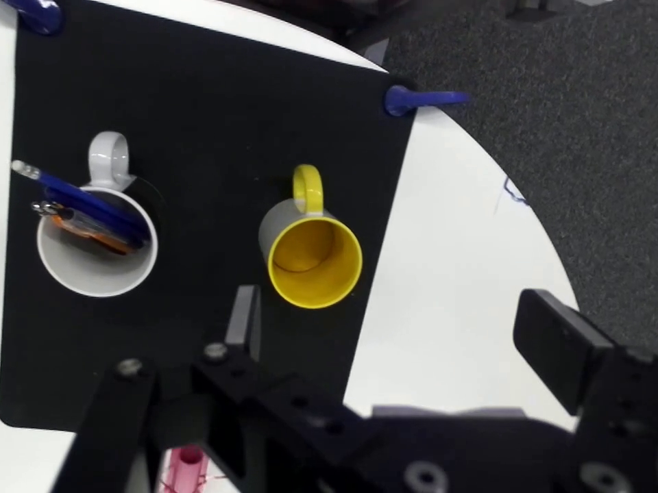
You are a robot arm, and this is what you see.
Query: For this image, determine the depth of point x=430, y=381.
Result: Its depth is about 0.578 m.
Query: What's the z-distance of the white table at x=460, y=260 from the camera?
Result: About 0.543 m.
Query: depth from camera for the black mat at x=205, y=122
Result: I'd estimate 0.439 m.
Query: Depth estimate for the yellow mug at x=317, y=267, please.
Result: The camera is 0.488 m from the yellow mug at x=317, y=267.
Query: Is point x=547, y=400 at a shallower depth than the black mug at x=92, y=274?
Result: No
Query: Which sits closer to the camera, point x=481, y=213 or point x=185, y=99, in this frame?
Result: Going with point x=185, y=99.
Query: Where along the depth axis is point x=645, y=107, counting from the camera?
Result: That's 1.399 m.
